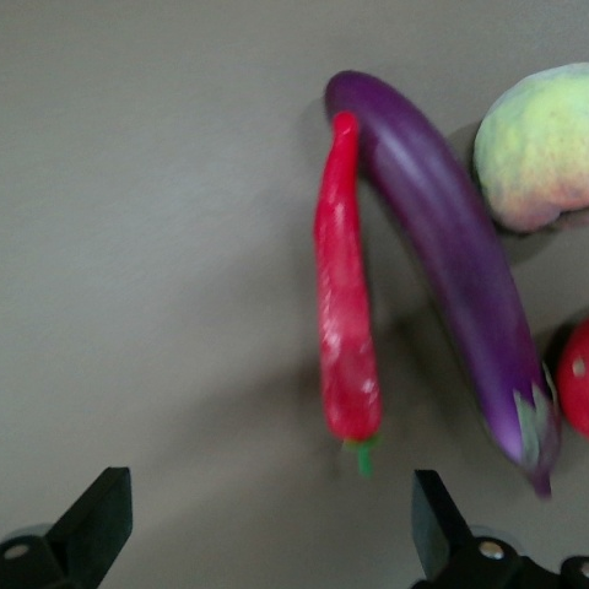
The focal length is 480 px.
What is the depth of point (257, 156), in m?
0.251
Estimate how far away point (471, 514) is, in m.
0.287
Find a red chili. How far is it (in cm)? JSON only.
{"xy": [350, 379], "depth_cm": 24.7}
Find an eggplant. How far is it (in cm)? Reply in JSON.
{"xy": [415, 171], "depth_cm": 21.6}
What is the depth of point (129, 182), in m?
0.251
